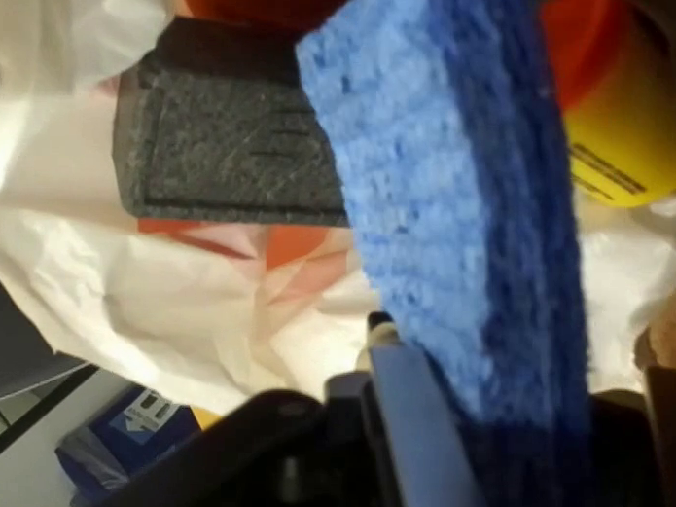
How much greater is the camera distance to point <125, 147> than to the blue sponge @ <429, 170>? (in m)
0.079 m
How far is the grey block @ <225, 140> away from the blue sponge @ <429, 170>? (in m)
0.094 m
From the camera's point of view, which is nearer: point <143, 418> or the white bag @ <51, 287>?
the white bag @ <51, 287>
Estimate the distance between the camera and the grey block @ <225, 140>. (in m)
0.187 m
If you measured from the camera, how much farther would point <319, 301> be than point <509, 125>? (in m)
0.174 m
